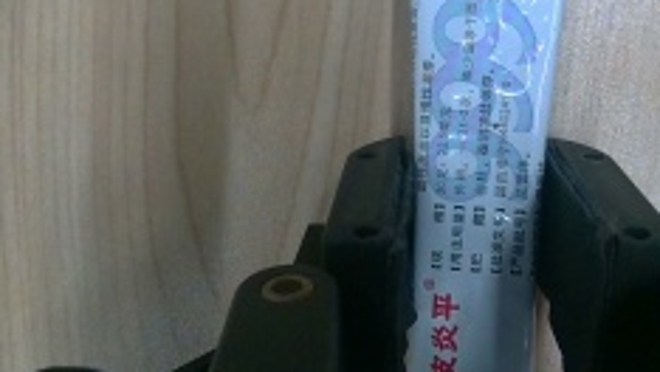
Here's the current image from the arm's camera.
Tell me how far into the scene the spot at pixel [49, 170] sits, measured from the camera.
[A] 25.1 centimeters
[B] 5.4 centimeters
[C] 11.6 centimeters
[C] 11.6 centimeters
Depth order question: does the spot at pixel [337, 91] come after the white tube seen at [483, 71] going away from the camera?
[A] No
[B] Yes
[B] Yes
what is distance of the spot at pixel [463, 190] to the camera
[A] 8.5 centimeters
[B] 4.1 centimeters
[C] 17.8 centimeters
[A] 8.5 centimeters
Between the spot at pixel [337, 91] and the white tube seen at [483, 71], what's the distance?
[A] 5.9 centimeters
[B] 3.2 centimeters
[B] 3.2 centimeters
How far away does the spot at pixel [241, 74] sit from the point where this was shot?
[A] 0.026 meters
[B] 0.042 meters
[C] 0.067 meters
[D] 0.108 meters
[D] 0.108 meters
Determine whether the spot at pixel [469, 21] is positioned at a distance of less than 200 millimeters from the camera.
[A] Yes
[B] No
[A] Yes
